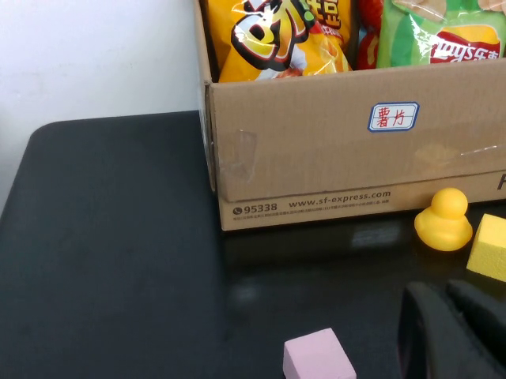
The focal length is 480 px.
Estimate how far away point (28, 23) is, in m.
0.542
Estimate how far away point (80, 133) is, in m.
0.600
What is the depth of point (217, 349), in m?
0.364
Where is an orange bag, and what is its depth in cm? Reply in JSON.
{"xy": [264, 39], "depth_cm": 46.9}
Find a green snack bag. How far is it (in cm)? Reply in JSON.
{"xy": [424, 31], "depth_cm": 40.7}
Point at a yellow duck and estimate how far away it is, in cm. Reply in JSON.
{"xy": [443, 228], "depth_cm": 43.2}
